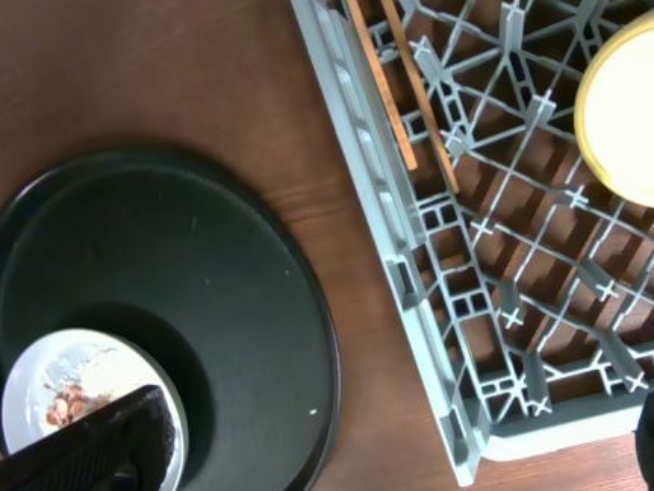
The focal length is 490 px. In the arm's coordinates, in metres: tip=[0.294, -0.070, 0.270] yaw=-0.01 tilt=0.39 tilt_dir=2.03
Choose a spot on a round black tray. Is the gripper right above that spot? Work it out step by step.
Round black tray: at (138, 250)
Going straight down, the gripper lands at: (471, 255)
Error right in the picture ≈ -0.286 m
Error up in the picture ≈ -0.006 m
Picture right, in the arm's axes = (cos(yaw), sin(yaw)) = (cos(-0.01), sin(-0.01)) = (1.000, -0.010)
Picture up, in the arm's axes = (-sin(yaw), cos(yaw)) = (0.010, 1.000)
Move = error right × picture right + error up × picture up = -0.286 × (1.000, -0.010) + (-0.006) × (0.010, 1.000) = (-0.286, -0.003) m
Goal = tip + move = (0.294, -0.070) + (-0.286, -0.003) = (0.008, -0.073) m
Distance to move = √((-0.286)² + (-0.003)²) = 0.286 m
Lined up (within 0.02 m)? 0.286 ≥ 0.02, so no
